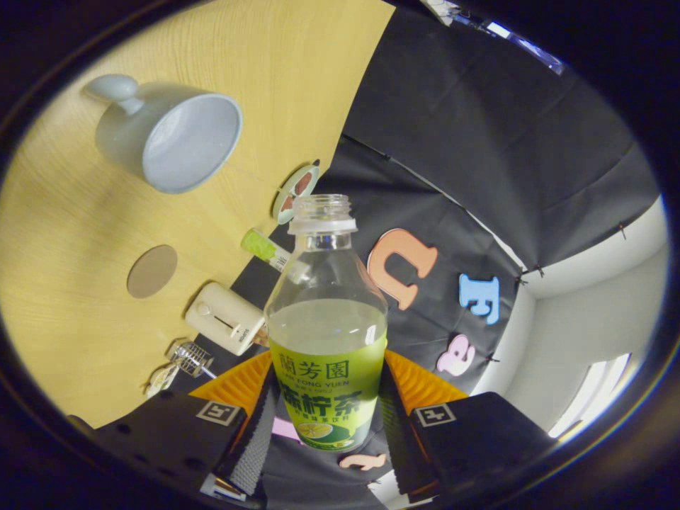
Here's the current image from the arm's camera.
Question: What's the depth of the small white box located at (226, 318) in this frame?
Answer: approximately 42.7 centimeters

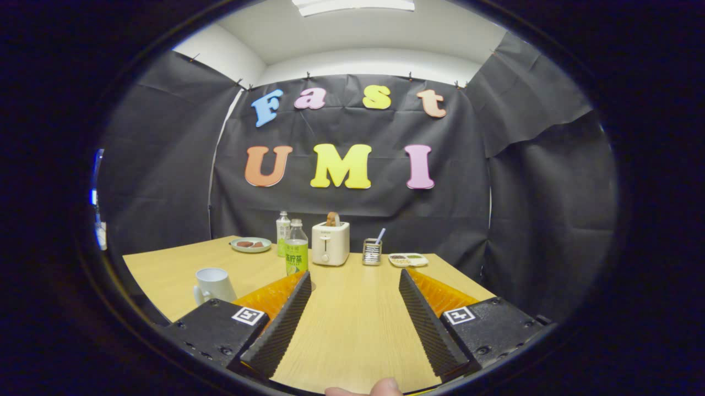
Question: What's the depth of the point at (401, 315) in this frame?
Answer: approximately 28.2 centimeters

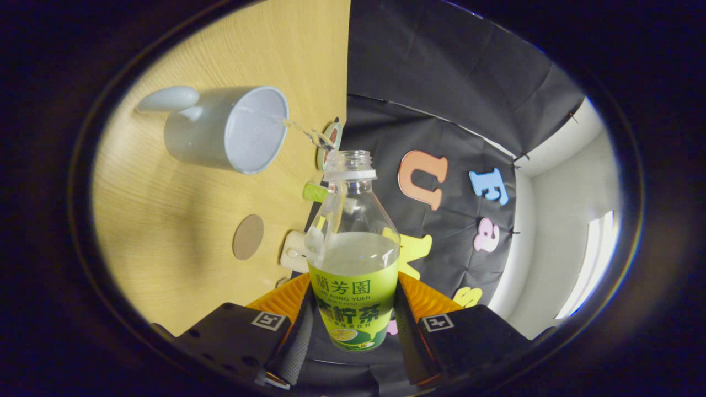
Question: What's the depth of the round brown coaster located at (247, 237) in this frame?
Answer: approximately 32.7 centimeters

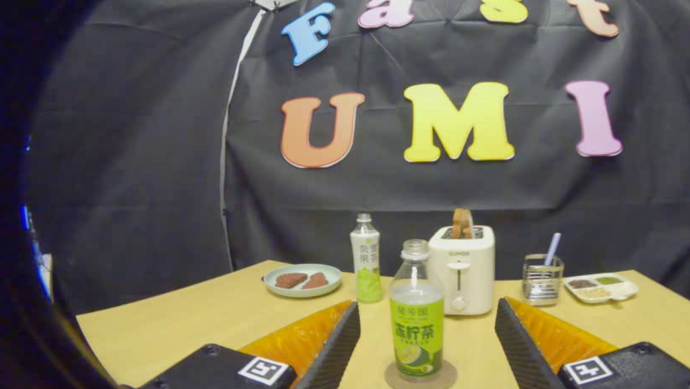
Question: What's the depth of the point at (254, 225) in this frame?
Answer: approximately 98.7 centimeters

